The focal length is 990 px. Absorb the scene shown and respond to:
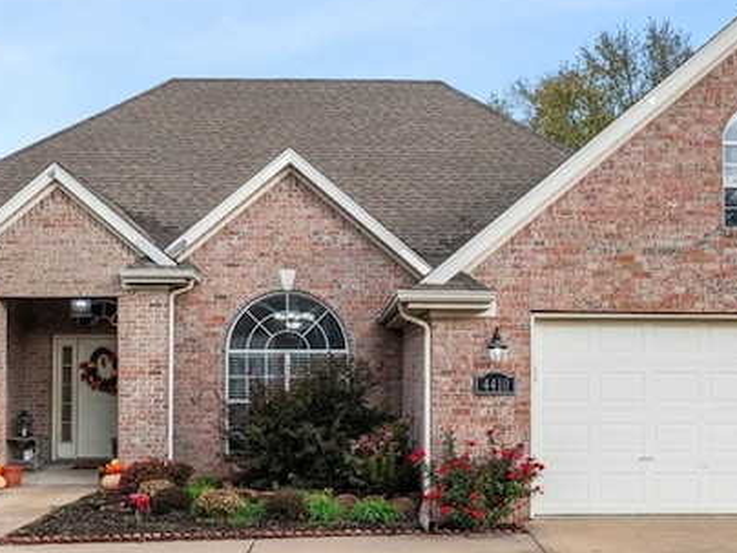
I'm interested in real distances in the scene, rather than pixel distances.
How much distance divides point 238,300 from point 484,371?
5435 mm

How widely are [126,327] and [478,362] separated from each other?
20.8 ft

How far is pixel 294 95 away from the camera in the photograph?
20992mm

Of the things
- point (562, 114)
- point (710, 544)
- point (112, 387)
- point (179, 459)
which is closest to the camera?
point (710, 544)

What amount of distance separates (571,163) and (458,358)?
2.71 metres

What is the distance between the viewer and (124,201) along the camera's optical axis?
17.5m

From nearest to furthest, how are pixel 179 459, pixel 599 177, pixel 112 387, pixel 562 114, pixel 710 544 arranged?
pixel 710 544
pixel 599 177
pixel 179 459
pixel 112 387
pixel 562 114

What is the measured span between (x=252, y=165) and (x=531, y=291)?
26.6ft

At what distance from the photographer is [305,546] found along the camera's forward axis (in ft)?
33.0

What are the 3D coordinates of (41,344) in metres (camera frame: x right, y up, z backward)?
(-5.93, -1.25, -17.92)

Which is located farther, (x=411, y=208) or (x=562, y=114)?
(x=562, y=114)

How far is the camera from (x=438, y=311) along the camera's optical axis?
11575 millimetres

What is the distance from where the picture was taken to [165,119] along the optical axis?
66.0 ft

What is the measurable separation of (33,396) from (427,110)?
9.61m

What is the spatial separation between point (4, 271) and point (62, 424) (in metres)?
3.71

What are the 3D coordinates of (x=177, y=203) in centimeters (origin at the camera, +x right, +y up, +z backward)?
(-334, 126, -1752)

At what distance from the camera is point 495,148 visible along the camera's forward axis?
19.3 meters

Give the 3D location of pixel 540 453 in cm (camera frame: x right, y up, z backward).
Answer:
(211, -217, -1188)

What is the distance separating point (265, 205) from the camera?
52.1 ft

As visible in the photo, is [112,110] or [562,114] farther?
[562,114]

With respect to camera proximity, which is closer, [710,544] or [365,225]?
[710,544]

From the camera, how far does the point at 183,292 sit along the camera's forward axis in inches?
615

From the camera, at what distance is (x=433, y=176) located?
60.5 ft
